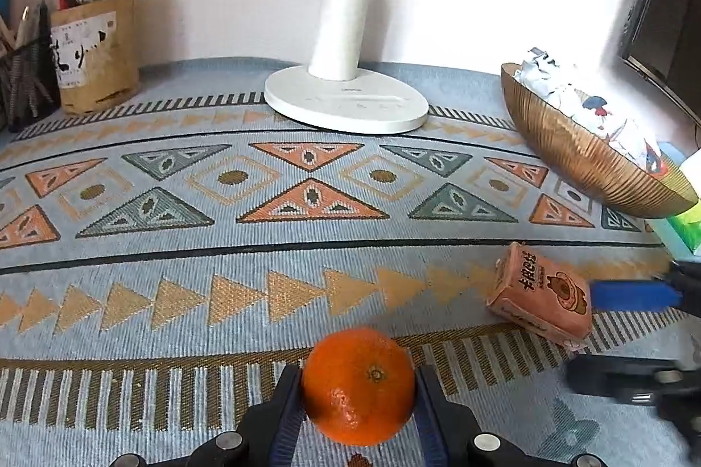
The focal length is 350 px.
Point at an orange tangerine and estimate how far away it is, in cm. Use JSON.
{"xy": [360, 387], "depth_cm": 9.7}
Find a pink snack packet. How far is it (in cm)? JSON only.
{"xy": [539, 294], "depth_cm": 15.6}
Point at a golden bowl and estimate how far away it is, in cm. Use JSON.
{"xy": [582, 156], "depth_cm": 22.9}
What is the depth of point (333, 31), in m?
0.262
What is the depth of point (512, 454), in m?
0.069
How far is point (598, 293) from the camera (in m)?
0.169
